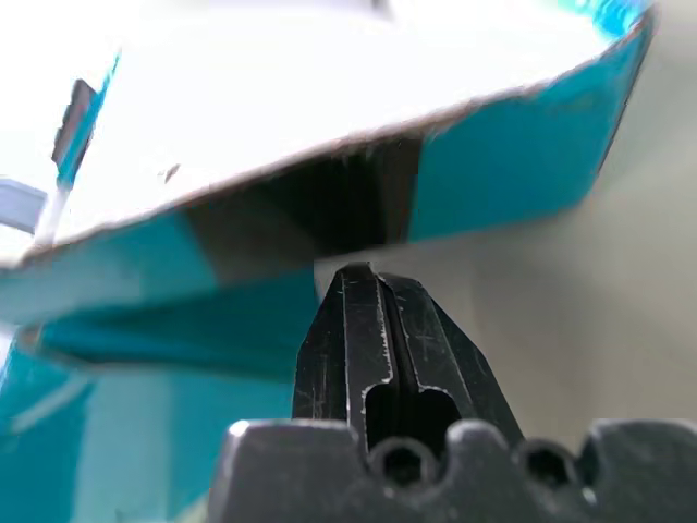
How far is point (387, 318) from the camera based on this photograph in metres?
0.07

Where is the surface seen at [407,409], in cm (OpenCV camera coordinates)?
(0.9, 2.1, 6.2)

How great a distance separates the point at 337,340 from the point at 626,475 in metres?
0.04

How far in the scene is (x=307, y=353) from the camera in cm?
6.6

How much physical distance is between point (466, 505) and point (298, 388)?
0.03m

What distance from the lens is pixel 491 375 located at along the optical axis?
0.06 metres

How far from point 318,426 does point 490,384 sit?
27 mm

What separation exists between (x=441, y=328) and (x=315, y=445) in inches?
1.17

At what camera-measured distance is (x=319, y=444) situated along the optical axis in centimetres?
4.8

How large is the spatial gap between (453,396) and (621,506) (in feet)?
0.07

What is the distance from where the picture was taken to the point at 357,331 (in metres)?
0.07

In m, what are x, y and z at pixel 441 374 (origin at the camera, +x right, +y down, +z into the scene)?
(0.014, 0.016, 0.061)

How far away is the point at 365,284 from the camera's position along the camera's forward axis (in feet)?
0.25

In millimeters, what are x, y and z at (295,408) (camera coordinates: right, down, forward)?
(-7, 21, 61)

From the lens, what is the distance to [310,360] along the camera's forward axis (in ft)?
0.21

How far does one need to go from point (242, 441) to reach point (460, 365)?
0.108 feet

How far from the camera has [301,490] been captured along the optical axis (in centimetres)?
4.4

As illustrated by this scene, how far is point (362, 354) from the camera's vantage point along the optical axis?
0.06 metres
